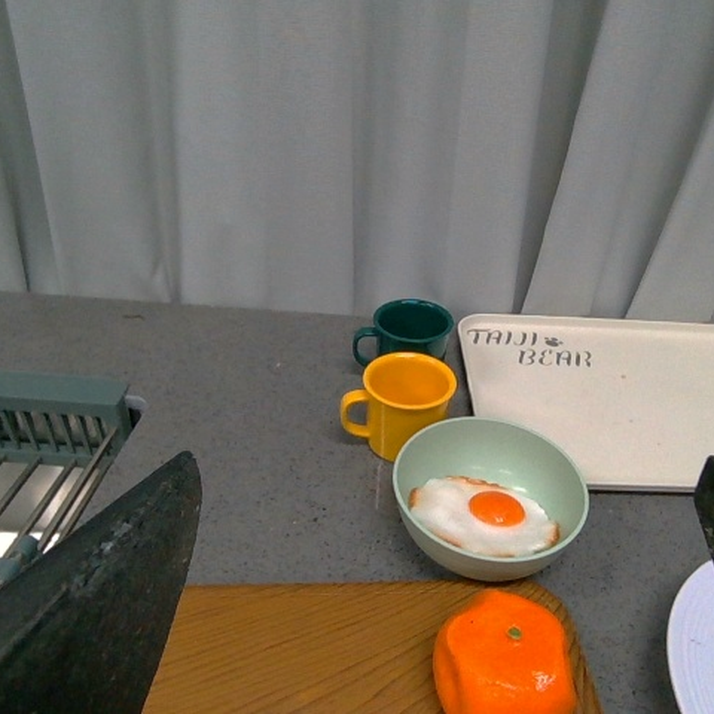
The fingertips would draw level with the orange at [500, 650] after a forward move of 10cm.
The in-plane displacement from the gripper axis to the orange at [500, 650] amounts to 5cm to the right and 20cm down.
